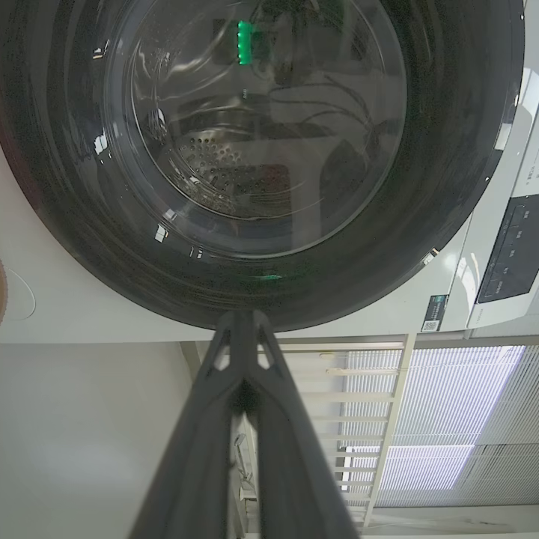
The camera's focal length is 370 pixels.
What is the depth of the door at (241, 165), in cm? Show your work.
Actual size ≈ 48.2 cm
Endpoints: (10, 165), (491, 165)
Size in the image = 491 - 10 = 481 px
Depth = focal length · actual size / size in the image = 370 · 48.2 / 481 = 37.1 cm
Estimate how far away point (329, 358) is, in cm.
169.4
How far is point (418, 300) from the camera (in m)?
0.48
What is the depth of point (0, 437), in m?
0.61
